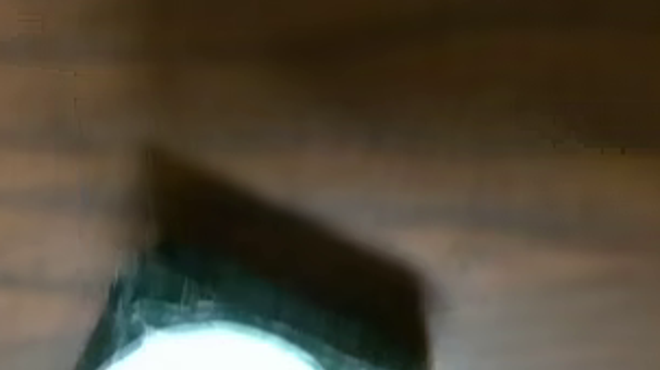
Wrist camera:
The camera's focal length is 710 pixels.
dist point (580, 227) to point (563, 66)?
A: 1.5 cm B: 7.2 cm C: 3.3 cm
C
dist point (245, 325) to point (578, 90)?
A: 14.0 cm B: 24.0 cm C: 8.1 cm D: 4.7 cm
C
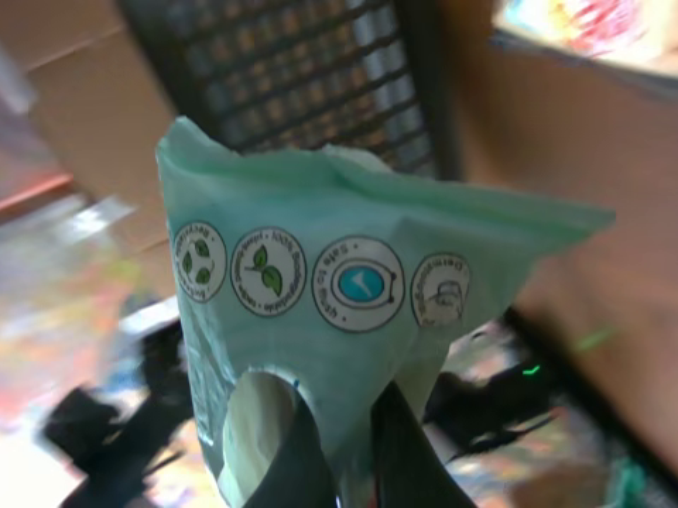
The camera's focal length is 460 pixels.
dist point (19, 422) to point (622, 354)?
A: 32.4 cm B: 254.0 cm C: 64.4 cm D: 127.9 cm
D
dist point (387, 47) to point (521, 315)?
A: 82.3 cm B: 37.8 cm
B
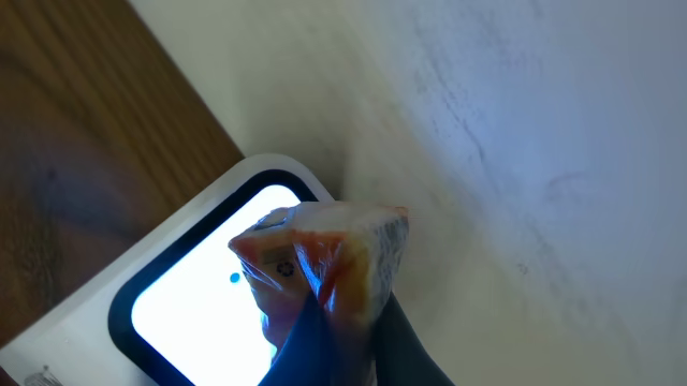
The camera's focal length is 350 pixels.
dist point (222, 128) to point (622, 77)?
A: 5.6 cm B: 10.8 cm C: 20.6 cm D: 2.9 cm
C
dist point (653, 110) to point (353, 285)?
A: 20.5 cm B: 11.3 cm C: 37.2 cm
B
